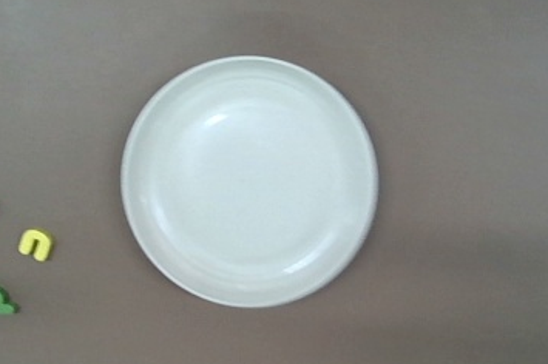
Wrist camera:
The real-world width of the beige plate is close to 0.20 metres.
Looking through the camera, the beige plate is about 0.49 metres away.
